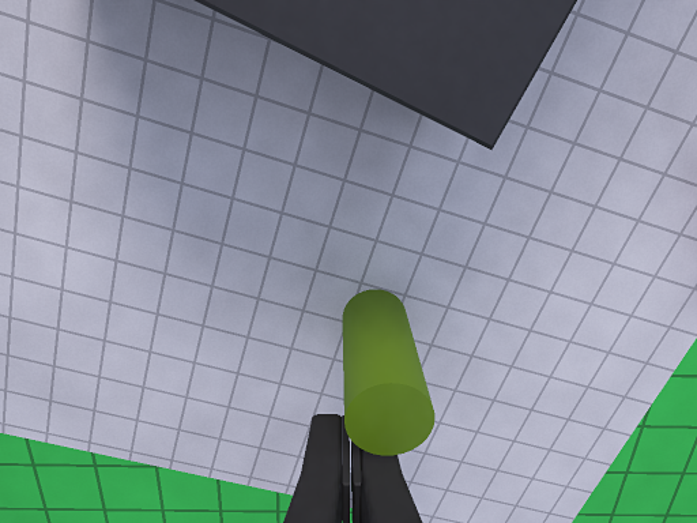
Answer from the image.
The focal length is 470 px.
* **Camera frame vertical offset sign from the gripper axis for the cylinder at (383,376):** up
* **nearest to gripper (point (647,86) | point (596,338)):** point (596,338)
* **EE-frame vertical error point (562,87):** up: 11 cm
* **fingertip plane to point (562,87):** 4 cm
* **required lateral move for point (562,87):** right
